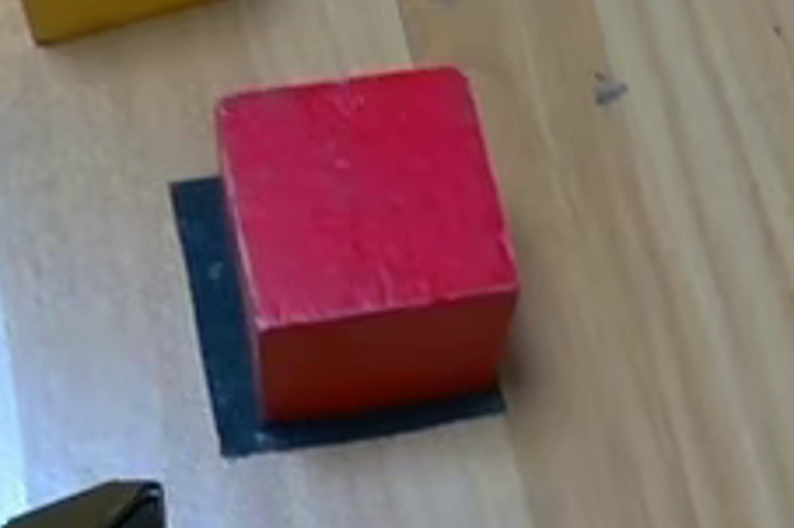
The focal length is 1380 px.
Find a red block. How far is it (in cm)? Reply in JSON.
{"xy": [365, 204], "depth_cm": 20.3}
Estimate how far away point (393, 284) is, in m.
0.20
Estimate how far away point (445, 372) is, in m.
0.23
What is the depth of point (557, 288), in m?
0.24
